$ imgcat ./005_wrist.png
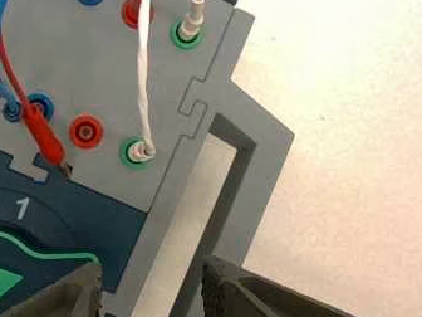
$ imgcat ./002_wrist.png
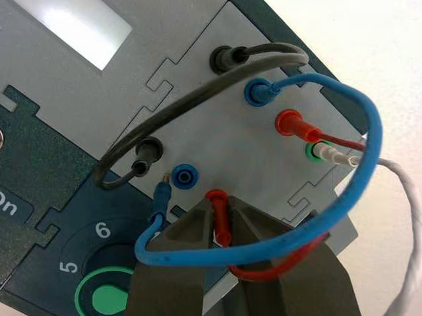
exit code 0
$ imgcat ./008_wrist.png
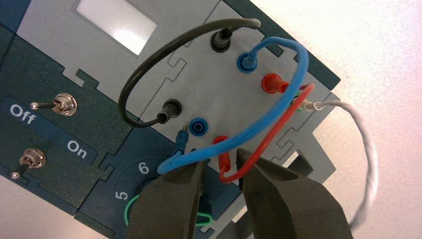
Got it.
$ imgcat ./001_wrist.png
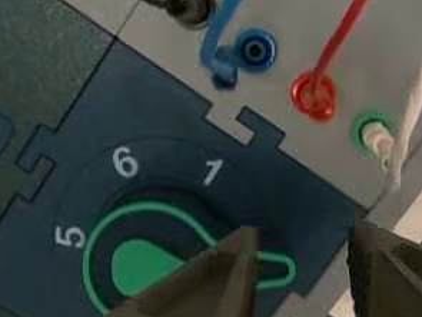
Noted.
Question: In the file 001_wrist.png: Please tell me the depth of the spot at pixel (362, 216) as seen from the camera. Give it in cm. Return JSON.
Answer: {"value_cm": 19.8}

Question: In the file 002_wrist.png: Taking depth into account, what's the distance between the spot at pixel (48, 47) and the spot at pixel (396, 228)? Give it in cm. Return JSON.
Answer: {"value_cm": 31.9}

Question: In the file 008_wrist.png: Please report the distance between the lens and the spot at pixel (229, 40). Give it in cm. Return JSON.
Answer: {"value_cm": 13.6}

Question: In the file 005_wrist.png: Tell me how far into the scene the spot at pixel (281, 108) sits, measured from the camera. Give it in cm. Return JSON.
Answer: {"value_cm": 33.5}

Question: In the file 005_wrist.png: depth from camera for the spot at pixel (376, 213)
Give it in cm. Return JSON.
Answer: {"value_cm": 34.5}

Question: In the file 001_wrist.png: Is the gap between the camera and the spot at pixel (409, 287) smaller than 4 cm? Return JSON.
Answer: {"value": false}

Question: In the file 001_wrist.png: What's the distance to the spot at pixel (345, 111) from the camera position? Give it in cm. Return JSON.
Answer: {"value_cm": 19.0}

